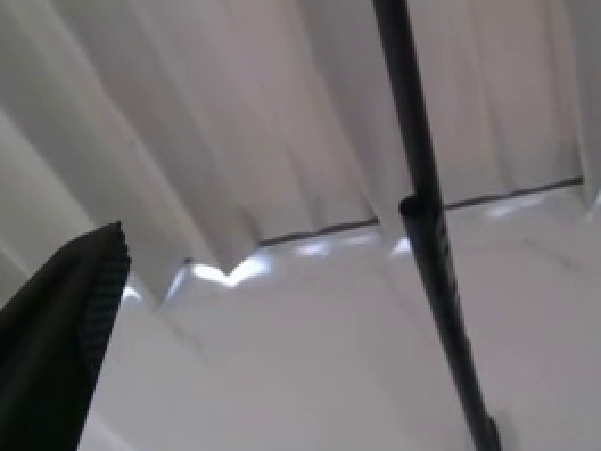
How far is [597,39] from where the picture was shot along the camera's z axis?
4.112ft

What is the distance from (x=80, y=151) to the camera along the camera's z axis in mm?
1362

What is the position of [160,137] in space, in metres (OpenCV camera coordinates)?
(-0.253, -0.159, 1.384)

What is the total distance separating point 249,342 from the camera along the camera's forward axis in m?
1.47

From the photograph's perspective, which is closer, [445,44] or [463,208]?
[445,44]

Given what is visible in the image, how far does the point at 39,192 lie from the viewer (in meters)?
1.42

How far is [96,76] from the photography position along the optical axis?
1258 millimetres

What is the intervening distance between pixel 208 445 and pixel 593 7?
1.01 meters

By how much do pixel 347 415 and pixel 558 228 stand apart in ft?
1.82

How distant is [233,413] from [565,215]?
755 mm

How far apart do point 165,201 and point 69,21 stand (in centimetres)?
40.2

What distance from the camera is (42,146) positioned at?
1.30 metres

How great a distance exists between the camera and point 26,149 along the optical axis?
1.30 metres

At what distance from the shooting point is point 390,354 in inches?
53.51

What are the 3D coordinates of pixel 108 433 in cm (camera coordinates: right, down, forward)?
(-36.7, 40.1, 142.6)

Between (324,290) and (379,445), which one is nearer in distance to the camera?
(379,445)

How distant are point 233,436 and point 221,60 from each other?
0.67 meters

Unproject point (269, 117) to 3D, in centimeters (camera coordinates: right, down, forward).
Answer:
(-5.4, -19.7, 138.3)

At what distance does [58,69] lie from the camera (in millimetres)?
1263
